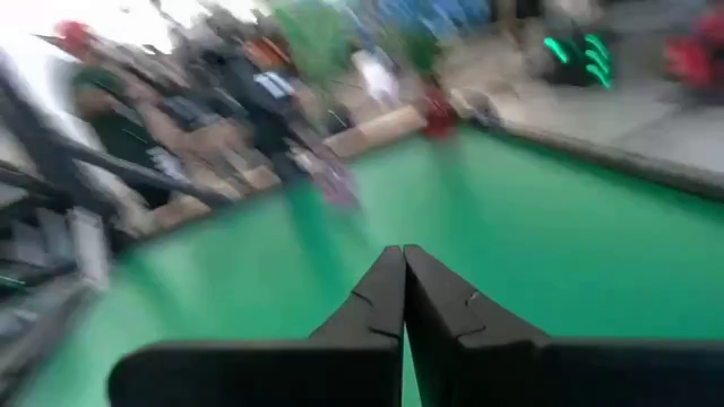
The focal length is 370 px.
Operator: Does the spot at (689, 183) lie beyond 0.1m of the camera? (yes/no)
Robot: Yes
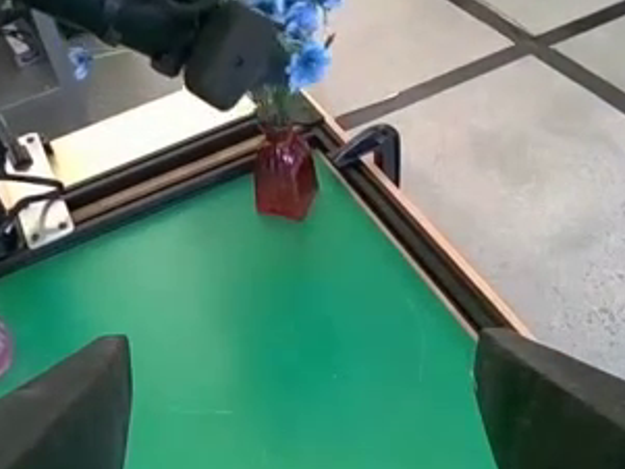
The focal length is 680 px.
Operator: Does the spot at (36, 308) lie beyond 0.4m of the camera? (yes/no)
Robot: Yes
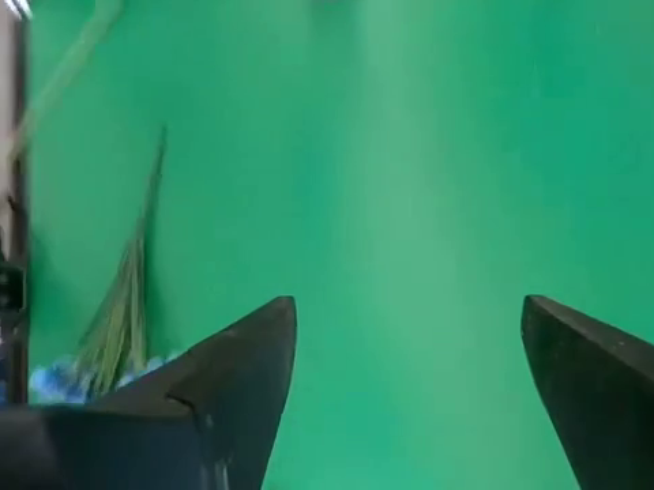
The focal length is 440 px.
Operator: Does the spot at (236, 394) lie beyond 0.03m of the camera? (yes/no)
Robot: Yes
